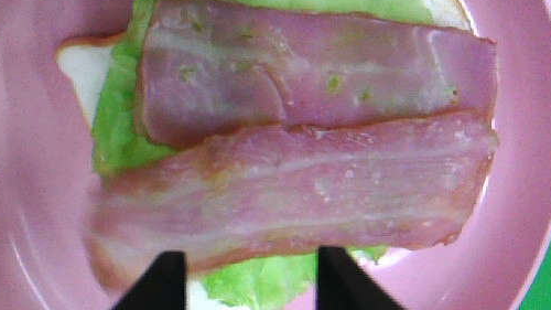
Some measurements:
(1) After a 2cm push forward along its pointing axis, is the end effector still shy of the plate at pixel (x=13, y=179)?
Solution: Yes.
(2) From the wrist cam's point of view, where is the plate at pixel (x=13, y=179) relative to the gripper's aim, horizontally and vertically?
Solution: Left 7.0cm, then up 0.4cm.
